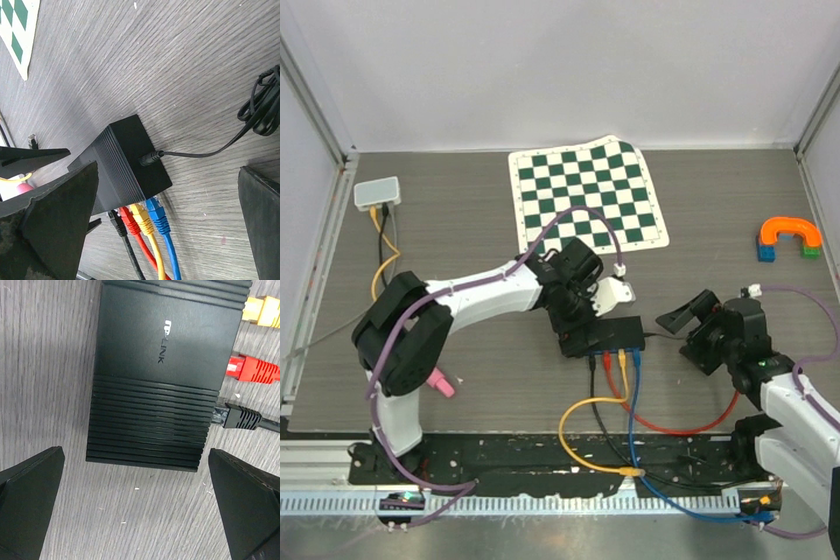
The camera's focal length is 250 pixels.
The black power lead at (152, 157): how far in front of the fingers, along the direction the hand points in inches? 1.0 inches.
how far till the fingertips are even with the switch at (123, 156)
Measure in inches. 1.2 inches.
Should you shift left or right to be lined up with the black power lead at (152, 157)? Left.
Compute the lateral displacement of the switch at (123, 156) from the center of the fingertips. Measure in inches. Left: 1.3 inches.
